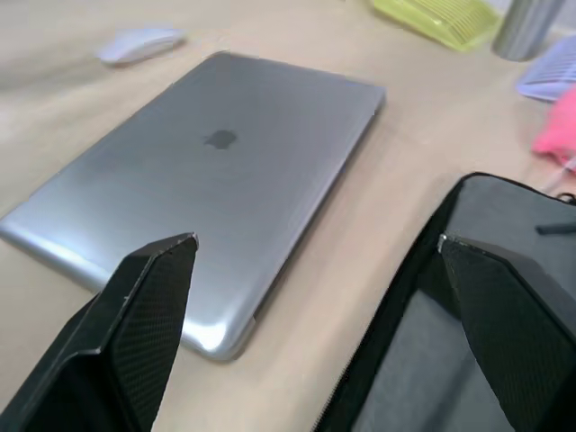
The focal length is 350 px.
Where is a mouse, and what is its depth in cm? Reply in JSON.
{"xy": [140, 43], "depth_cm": 44.4}
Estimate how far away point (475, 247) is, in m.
0.086
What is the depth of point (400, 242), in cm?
25.3
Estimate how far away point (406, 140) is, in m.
0.325
